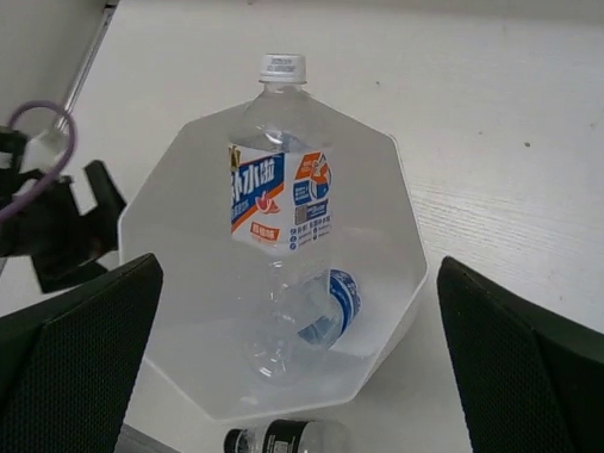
- what is distance between the surface at (261, 240) and the surface at (306, 298)
[millimetres]
- 67 mm
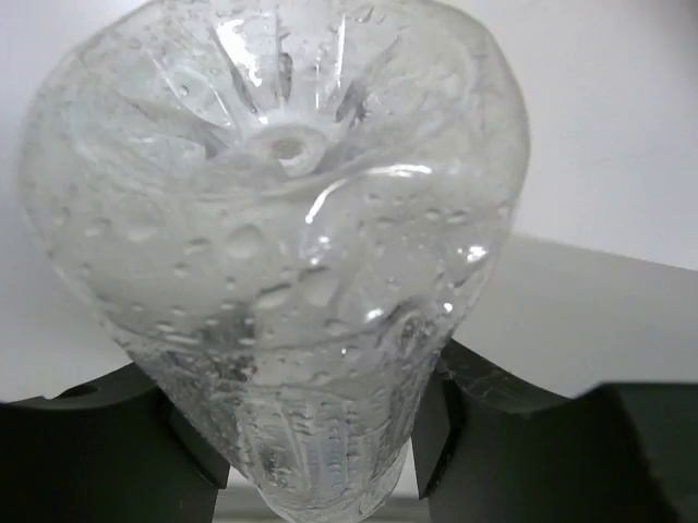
- what is distance between the surface at (131, 487) and the surface at (603, 421)
[millimetres]
- 70 mm
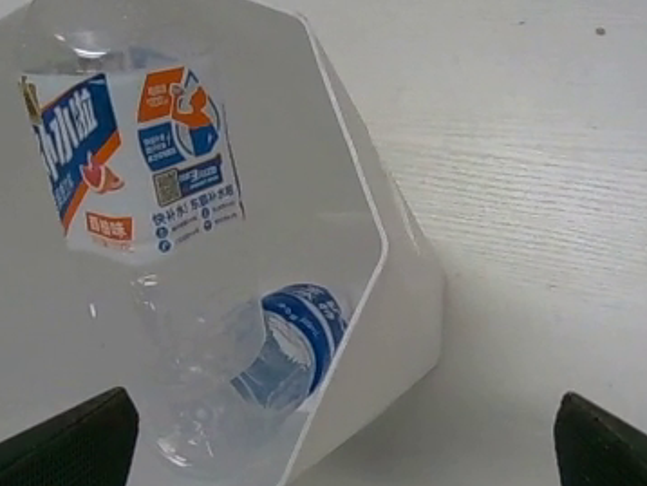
- what is distance between the surface at (116, 4) and the surface at (13, 4)
[millimetres]
- 495 mm
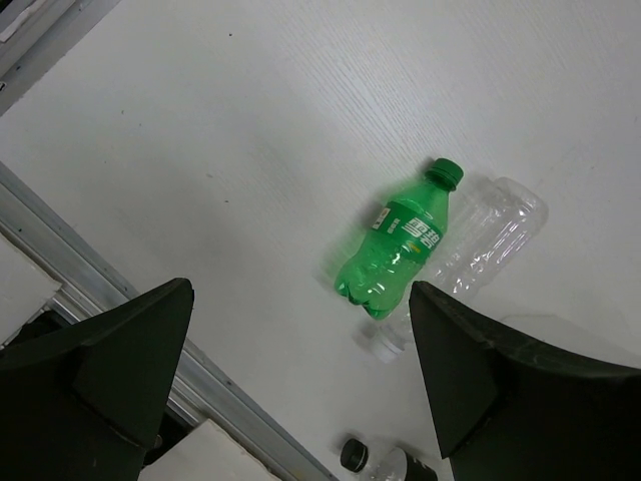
- what is distance between the surface at (400, 16) and the surface at (556, 165)
[millimetres]
- 214 mm
